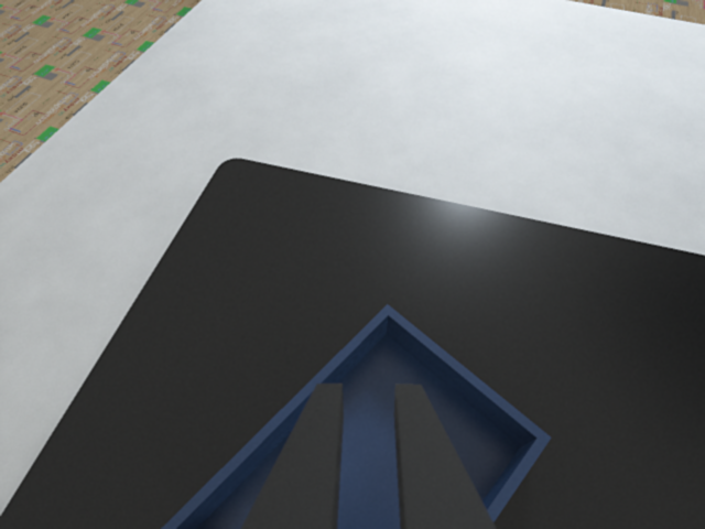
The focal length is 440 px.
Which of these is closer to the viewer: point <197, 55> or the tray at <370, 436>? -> the tray at <370, 436>
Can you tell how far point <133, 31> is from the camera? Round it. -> 174cm
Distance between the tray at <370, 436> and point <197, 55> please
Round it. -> 40cm
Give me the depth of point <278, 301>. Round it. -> 29cm
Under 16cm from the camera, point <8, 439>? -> no
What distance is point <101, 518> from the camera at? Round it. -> 22cm
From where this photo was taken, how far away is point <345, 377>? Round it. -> 26cm
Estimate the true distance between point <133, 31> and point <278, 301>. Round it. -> 192cm
